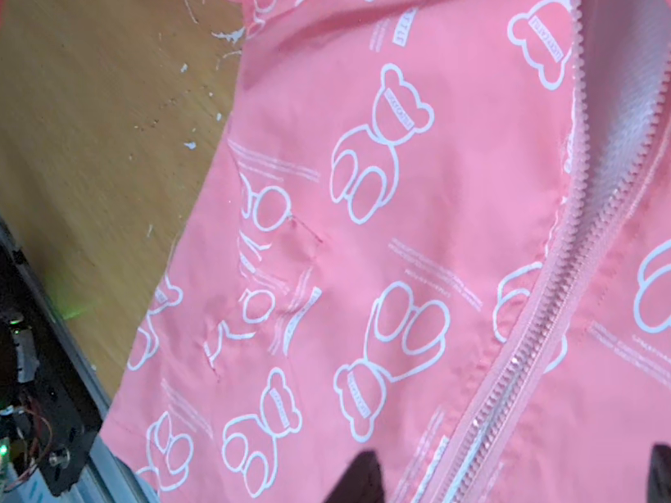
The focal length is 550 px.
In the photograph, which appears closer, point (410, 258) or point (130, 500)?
point (410, 258)

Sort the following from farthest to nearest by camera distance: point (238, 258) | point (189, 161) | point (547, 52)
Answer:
1. point (189, 161)
2. point (238, 258)
3. point (547, 52)

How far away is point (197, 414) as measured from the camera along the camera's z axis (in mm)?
367

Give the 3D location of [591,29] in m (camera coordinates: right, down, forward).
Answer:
(0.083, -0.067, 0.159)

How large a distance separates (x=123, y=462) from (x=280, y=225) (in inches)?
9.31

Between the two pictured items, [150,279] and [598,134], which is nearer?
[598,134]

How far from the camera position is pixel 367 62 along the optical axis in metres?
0.242

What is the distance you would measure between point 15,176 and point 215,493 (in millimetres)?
330

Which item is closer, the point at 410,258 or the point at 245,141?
the point at 410,258

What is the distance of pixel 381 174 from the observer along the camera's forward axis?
0.250 metres

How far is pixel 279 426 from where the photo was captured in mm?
314

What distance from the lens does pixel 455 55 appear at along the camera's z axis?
219 millimetres

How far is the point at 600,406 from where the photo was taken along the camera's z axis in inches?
7.79

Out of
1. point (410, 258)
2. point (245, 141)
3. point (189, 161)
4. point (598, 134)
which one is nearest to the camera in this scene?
point (598, 134)

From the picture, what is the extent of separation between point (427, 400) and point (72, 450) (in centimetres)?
32.0

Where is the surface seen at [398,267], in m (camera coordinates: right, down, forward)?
(0.029, 0.006, 0.250)

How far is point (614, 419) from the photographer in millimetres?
194

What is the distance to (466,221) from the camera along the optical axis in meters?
0.229

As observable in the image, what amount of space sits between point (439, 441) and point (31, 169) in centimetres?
42.3

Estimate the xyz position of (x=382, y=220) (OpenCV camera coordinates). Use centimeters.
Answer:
(2.2, -1.3, 25.2)

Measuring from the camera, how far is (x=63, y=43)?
0.481 meters

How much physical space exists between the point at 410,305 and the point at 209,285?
140 mm

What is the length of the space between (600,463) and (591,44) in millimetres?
144
